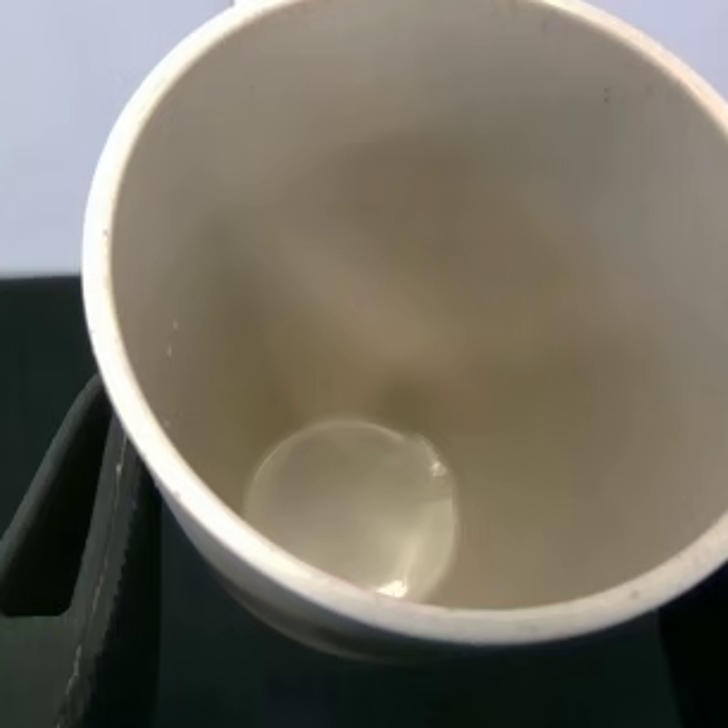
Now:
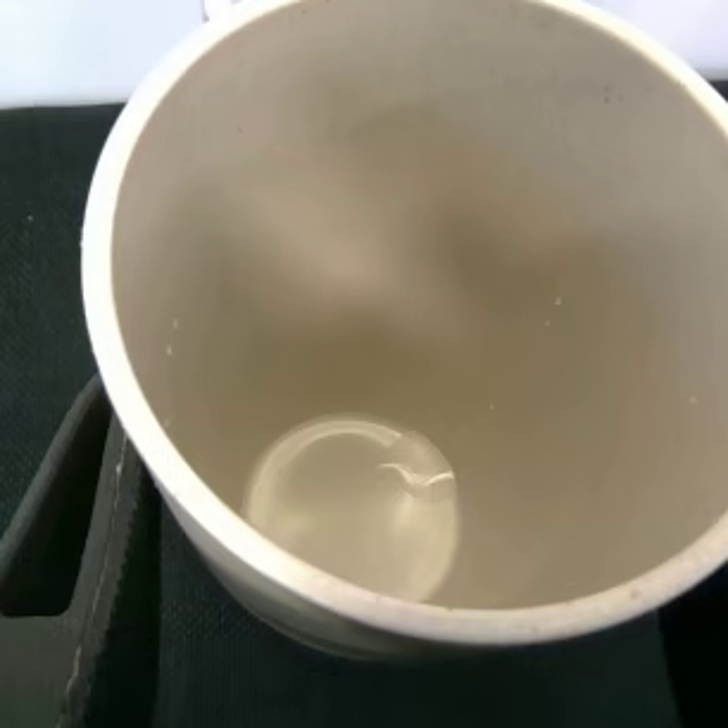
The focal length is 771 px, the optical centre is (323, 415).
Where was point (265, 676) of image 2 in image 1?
[275, 666]
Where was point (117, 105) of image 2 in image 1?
hidden
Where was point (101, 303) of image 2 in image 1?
on the gripper
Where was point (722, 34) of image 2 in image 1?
hidden
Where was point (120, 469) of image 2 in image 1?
on the gripper
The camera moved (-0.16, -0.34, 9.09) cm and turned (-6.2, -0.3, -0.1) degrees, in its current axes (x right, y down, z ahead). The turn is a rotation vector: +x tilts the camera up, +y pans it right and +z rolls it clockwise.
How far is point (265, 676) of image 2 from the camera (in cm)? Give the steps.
In image 1: (275, 666)
Lens distortion: small
Without the rotation = (275, 666) rotated by (6.2, 0.3, 0.1) degrees = (280, 576)
Shift in y = 576 − 676 = -100 px
Pixels from centre = 576 − 415 = 161 px
Depth = (focal length × move down − pixels from centre × move ahead) ÷ shift = (771 × (-0.34) − 161 × 9.09) ÷ (-100) = (-262.14 − 1463.49) ÷ (-100) = -1725.63 ÷ (-100) = 17.3 cm
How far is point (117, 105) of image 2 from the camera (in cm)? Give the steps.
In image 1: hidden, so can't triangulate
Depth by eye ≈ 21.6 cm
